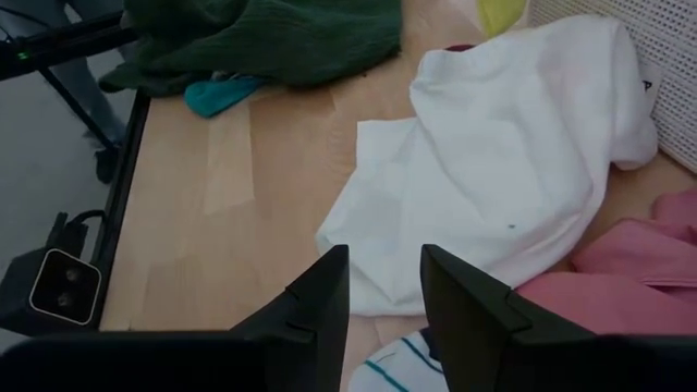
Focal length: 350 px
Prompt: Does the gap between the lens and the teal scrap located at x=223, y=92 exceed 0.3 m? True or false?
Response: True

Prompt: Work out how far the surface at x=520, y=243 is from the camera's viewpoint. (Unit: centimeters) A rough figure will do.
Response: 19 cm

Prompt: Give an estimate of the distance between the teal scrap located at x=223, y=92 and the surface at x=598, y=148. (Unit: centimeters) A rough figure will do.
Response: 34 cm

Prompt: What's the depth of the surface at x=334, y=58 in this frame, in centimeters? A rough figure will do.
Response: 36 cm

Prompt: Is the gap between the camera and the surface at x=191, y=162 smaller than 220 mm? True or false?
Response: False

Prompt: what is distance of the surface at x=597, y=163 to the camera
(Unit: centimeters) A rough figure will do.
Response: 21 cm

